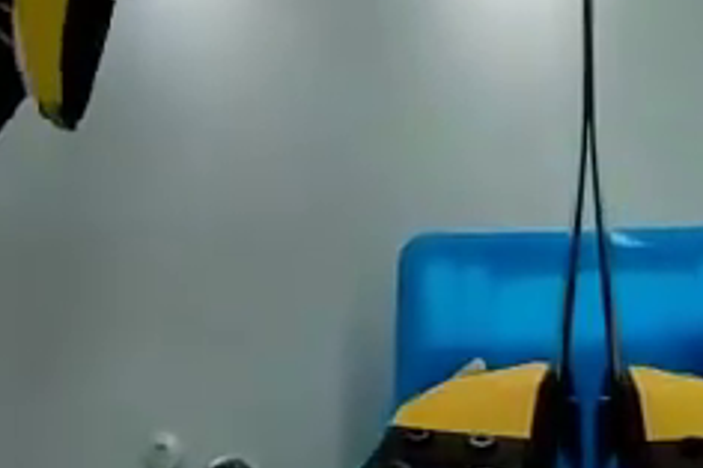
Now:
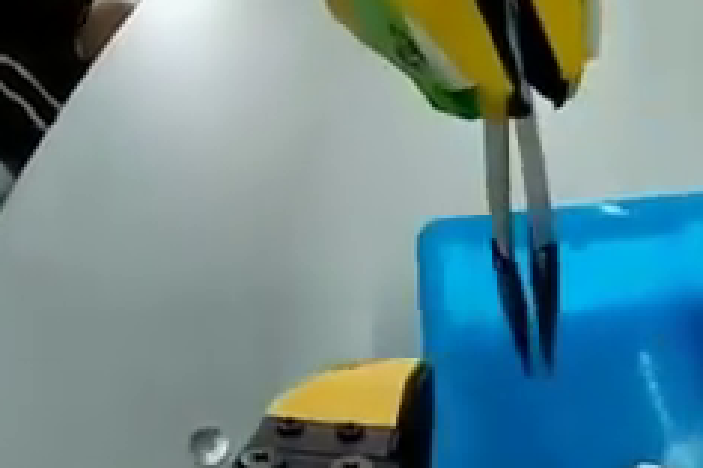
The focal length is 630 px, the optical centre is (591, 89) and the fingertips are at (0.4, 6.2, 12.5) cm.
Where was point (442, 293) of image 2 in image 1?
[425, 313]
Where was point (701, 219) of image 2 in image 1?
out of view
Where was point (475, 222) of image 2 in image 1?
[469, 239]
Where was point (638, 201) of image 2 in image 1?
[652, 231]
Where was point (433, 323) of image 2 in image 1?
[411, 343]
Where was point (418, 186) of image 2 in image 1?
[411, 190]
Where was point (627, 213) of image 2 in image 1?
[638, 244]
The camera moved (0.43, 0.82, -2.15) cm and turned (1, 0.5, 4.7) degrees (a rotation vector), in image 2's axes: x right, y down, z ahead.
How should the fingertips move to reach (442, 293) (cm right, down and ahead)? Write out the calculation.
In image 1: (425, 313)
Lens distortion: too large to triangulate
Depth by eye ~ 19.9 cm
Right of the camera ~ -5.0 cm
Down from the camera ~ 6.8 cm
From the fingertips = (right, down, depth) - fingertips = (-5.0, 6.8, 19.9) - (0.4, 6.2, 12.5) = (-5.4, 0.6, 7.4) cm
Would the fingertips close on that exact spot? no
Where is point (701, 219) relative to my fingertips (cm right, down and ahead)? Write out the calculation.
In image 1: out of view, so can't triangulate
Depth by eye ~ 22.8 cm
Right of the camera ~ 4.1 cm
Down from the camera ~ 4.8 cm
From the fingertips = (right, down, depth) - fingertips = (4.1, 4.8, 22.8) - (0.4, 6.2, 12.5) = (3.7, -1.4, 10.3) cm
Would the fingertips close on that exact spot? no
